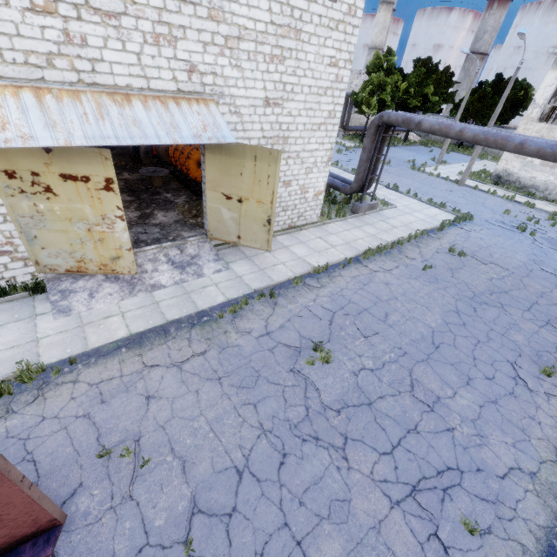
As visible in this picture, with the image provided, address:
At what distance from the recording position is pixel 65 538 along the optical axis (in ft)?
14.2

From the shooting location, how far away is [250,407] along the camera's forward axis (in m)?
6.39

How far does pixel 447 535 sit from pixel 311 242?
10.5 m

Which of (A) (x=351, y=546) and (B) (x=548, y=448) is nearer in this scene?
(A) (x=351, y=546)

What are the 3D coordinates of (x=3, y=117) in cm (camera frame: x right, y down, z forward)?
(-581, -339, 587)

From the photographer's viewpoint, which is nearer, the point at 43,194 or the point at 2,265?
the point at 43,194

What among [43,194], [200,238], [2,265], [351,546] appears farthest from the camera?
[200,238]

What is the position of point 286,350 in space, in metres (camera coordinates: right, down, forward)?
(0.23, 2.02, 7.85)

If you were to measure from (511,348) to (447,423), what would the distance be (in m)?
4.30

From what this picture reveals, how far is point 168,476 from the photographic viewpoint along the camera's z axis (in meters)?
5.12

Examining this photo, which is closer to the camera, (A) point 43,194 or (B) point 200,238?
(A) point 43,194

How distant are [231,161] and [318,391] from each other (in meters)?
7.79

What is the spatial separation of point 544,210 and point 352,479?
26.6 meters

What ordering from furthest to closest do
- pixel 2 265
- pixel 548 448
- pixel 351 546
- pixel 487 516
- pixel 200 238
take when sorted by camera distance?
pixel 200 238 > pixel 2 265 > pixel 548 448 > pixel 487 516 > pixel 351 546

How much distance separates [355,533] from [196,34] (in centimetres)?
1220

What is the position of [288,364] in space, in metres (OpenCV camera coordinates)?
(0.27, 2.30, 7.48)

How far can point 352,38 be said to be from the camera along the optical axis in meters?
10.7

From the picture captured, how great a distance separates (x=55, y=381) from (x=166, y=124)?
6991mm

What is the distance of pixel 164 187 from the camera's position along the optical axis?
15578 mm

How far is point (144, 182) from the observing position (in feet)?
52.1

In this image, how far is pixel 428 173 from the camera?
88.3 ft

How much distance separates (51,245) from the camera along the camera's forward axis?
323 inches

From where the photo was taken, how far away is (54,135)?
243 inches
